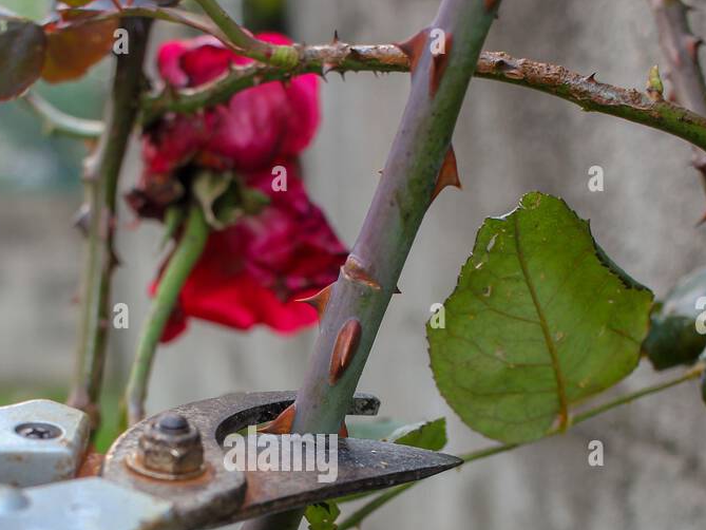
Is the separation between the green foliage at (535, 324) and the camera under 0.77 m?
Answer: Yes
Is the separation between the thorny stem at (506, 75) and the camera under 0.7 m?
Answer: Yes
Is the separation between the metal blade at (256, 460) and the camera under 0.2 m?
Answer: No
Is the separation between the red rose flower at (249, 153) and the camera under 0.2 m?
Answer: No
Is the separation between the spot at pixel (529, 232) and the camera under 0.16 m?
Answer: No
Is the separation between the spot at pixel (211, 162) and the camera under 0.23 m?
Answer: No
